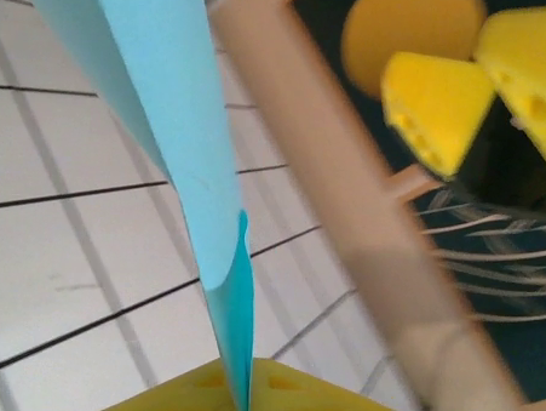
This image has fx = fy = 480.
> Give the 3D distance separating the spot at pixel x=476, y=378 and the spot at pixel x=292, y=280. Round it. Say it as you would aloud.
Thirty-two centimetres
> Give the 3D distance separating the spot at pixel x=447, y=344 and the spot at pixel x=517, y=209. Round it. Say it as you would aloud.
Fifty-three centimetres
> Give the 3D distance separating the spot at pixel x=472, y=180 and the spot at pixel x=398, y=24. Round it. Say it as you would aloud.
Fifty centimetres
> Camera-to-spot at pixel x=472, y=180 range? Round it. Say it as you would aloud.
Twenty-four centimetres
